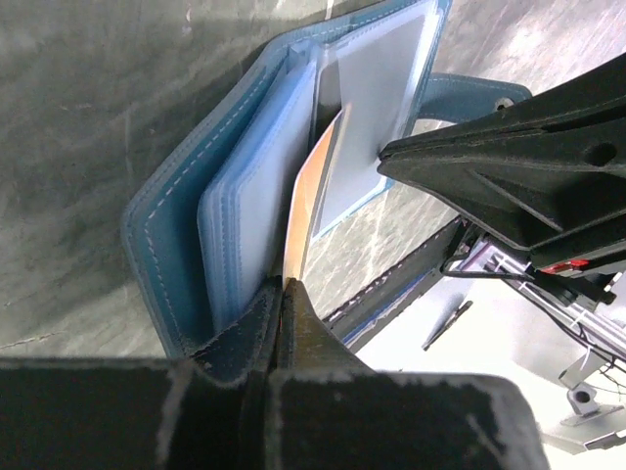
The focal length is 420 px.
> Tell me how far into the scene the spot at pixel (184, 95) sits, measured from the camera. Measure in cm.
~10.6 centimetres
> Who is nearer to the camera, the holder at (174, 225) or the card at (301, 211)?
the holder
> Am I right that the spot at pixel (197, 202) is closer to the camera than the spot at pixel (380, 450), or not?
no
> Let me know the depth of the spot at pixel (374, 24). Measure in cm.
~13.3 centimetres
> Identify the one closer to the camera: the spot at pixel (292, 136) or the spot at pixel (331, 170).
the spot at pixel (292, 136)
